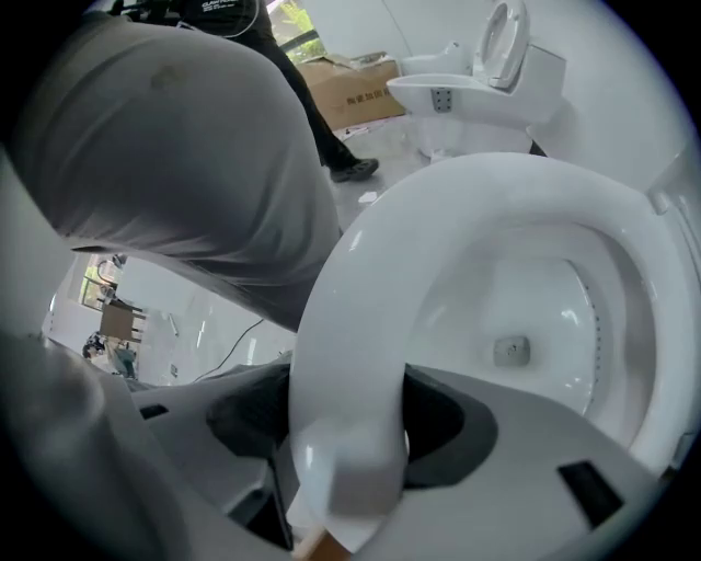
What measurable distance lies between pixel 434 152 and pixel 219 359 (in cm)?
143.5

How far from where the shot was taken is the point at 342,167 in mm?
788

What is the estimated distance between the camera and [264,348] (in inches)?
23.58

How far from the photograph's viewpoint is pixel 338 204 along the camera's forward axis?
760 millimetres

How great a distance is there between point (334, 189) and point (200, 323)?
1107mm

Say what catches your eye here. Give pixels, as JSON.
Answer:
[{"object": "toilet seat", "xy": [438, 193]}]

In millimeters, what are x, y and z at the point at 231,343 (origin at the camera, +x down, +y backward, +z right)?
(302, -652, -564)

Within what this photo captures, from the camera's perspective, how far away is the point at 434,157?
2.000 feet

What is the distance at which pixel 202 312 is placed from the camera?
80.2cm

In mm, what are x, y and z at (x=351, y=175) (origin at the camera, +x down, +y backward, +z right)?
(-536, -773, -2)

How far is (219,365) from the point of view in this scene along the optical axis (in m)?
0.634

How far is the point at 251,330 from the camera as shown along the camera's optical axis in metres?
0.644

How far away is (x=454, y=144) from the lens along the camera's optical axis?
1.826 feet
